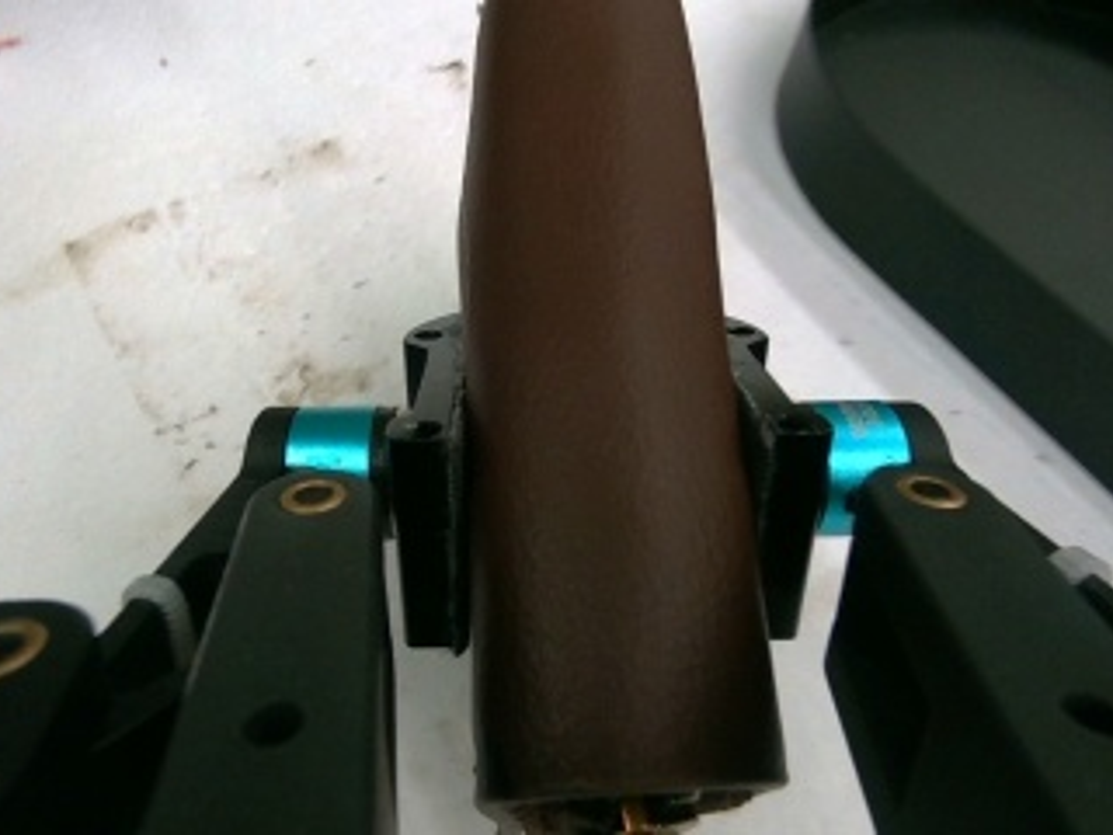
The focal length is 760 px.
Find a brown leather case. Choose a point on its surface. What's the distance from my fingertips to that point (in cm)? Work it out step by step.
Where the fingertips would meet: at (577, 461), depth ≈ 11.2 cm
Brown leather case: at (624, 673), depth ≈ 7.5 cm
Ahead = object depth - fingertip depth = 7.5 - 11.2 = -3.7 cm
Right of the fingertips ≈ 0.2 cm
Down from the fingertips ≈ 1.9 cm
Straight-line distance = √(ahead² + right² + down²) = √((-3.7)² + 0.2² + 1.9²) = 4.2 cm
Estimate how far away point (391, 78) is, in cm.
22.6
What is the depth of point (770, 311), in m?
0.187
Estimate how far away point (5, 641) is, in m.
0.058
